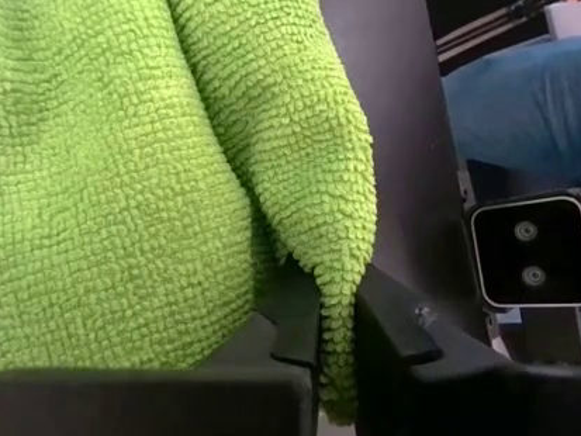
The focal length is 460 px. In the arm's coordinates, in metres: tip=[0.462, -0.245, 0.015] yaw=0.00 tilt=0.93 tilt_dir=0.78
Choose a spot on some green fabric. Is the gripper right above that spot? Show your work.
Green fabric: pixel (100, 139)
Going straight down, the gripper lands at: (276, 284)
Gap right in the image ≈ -0.053 m
Gap up in the image ≈ 0.024 m
Image right, in the arm's axes = (cos(yaw), sin(yaw)) = (cos(0.00), sin(0.00)) = (1.000, 0.000)
Image up, in the arm's axes = (-sin(yaw), cos(yaw)) = (0.000, 1.000)
Move = gap right * image right + gap up * image up = -0.053 * (1.000, 0.000) + 0.024 * (0.000, 1.000) = (-0.053, 0.024) m
Goal = tip + move = (0.462, -0.245) + (-0.053, 0.024) = (0.409, -0.221) m
Length of the move = sqrt((-0.053)^2 + 0.024^2) = 0.058 m
Lined up (within 0.02 m)? 0.058 >= 0.02, so no
